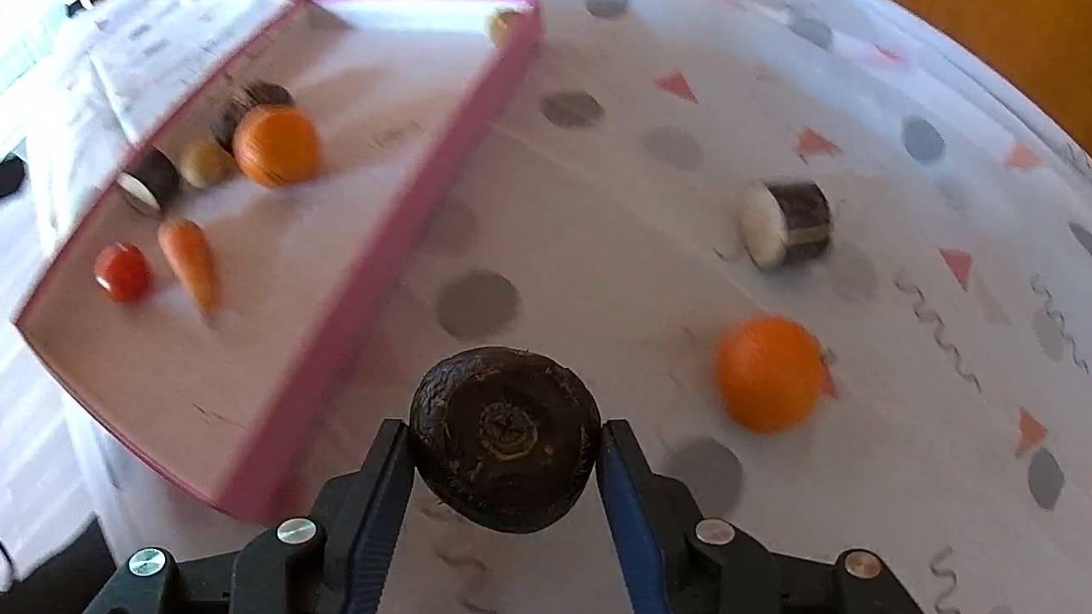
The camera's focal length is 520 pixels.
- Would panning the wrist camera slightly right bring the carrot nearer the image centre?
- No.
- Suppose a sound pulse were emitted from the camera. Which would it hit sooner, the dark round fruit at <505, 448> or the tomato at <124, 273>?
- The dark round fruit.
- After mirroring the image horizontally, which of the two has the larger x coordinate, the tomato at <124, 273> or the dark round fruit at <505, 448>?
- The tomato.
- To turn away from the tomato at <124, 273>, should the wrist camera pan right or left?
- Right.
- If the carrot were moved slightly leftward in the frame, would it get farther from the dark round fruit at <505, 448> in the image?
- Yes.
